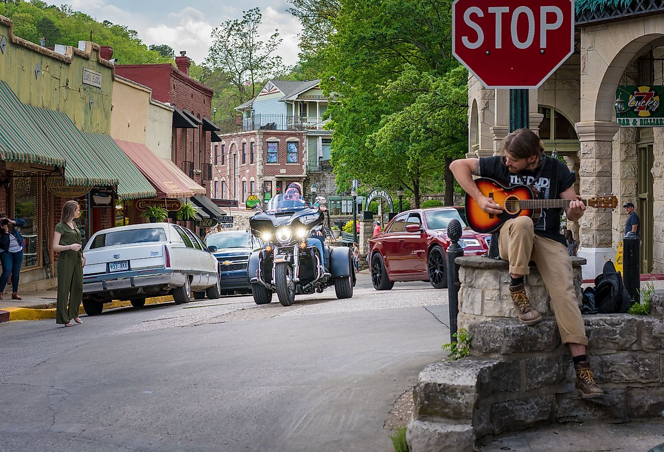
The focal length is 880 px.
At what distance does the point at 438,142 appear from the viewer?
1225 inches

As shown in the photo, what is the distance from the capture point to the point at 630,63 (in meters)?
20.1

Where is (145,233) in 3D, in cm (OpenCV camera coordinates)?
(-366, 14, 1720)

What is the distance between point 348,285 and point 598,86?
611 centimetres

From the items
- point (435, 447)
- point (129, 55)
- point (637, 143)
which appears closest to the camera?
point (435, 447)

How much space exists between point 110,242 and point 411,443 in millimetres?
12735

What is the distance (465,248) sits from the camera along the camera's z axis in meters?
16.4

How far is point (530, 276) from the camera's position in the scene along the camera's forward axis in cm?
611

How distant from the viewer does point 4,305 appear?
52.4 ft

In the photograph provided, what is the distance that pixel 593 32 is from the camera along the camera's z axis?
17.0 meters

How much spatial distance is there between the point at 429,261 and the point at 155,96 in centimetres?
2622

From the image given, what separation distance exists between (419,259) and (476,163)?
12.3 metres

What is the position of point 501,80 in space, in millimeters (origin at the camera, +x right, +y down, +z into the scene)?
(1254, -1076, 6484)

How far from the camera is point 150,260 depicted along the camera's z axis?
53.0ft

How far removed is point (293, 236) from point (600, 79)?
6718mm

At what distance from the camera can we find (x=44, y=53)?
69.9 feet

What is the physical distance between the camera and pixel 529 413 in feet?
19.4

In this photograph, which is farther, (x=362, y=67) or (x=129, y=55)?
(x=129, y=55)

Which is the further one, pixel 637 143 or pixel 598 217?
pixel 637 143

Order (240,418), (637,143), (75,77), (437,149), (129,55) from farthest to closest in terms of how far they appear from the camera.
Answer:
(129,55), (437,149), (75,77), (637,143), (240,418)

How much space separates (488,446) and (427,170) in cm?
3670

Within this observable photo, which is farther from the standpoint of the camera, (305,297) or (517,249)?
(305,297)

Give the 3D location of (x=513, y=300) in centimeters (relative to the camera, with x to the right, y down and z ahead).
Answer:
(125, 51, 604)
